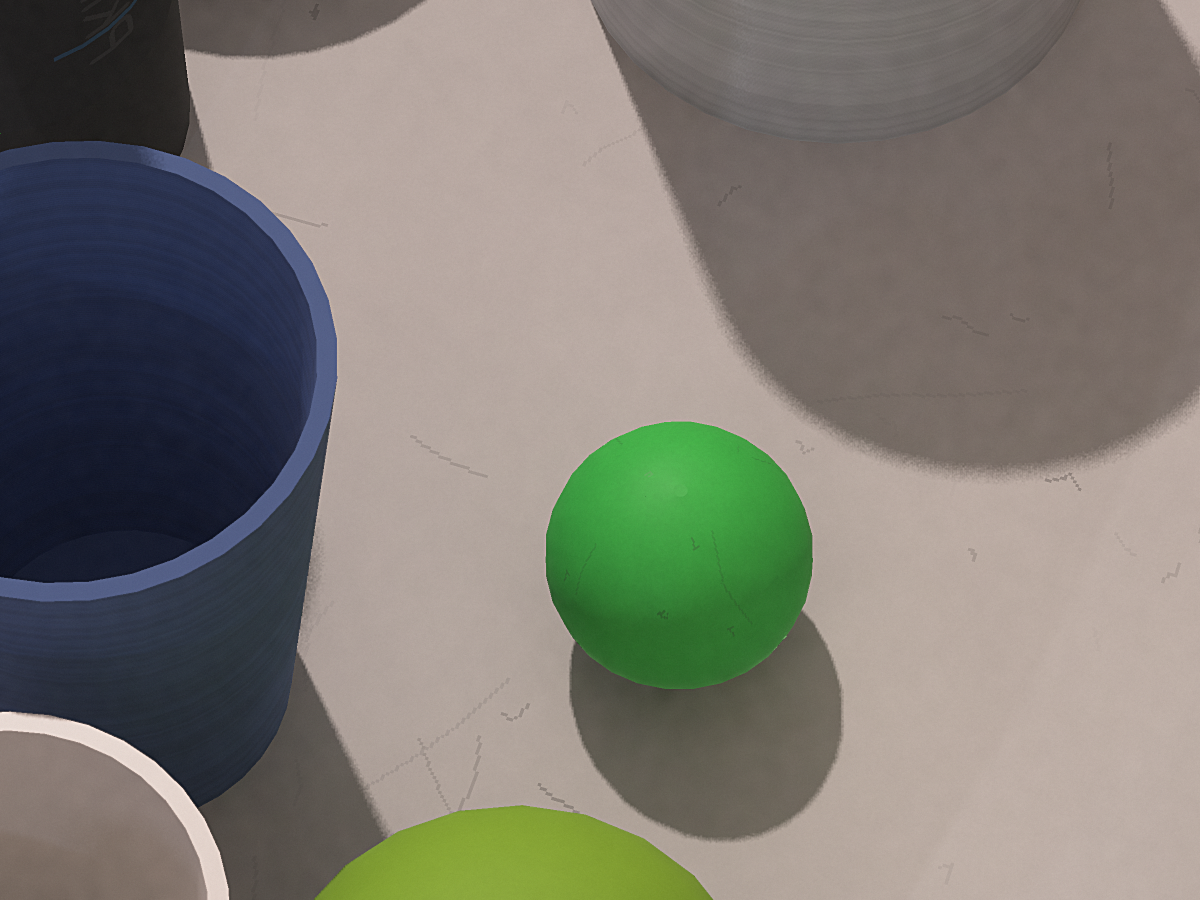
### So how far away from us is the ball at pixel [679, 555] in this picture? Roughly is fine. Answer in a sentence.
The ball at pixel [679, 555] has a depth from the camera of 842 mm.

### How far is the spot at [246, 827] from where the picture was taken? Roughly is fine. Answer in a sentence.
The spot at [246, 827] sits 864 mm from the camera.

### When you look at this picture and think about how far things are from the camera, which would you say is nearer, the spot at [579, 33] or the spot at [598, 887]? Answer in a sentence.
Comparing how far the spot at [579, 33] and the spot at [598, 887] are from the camera, the nearer is the spot at [598, 887].

